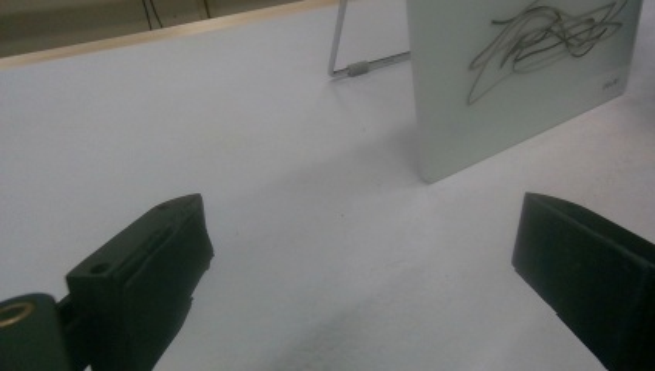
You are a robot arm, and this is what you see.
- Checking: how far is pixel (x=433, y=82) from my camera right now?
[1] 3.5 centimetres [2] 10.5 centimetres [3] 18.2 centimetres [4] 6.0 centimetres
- [3]
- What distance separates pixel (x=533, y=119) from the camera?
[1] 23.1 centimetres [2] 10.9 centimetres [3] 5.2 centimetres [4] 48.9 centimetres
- [1]
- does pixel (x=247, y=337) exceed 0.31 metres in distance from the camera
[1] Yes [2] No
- [2]
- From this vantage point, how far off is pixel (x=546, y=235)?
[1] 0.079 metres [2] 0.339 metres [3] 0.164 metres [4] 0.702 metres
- [1]
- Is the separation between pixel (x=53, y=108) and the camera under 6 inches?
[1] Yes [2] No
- [2]
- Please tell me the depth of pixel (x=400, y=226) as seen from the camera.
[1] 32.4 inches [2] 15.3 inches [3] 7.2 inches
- [3]
